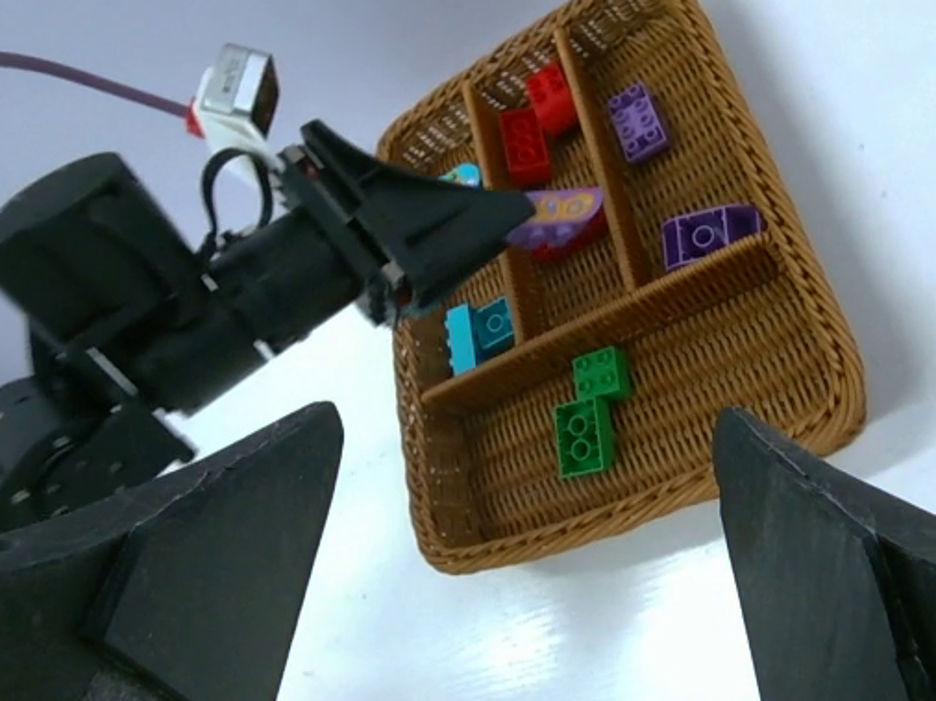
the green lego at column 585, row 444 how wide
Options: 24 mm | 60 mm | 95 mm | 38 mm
38 mm
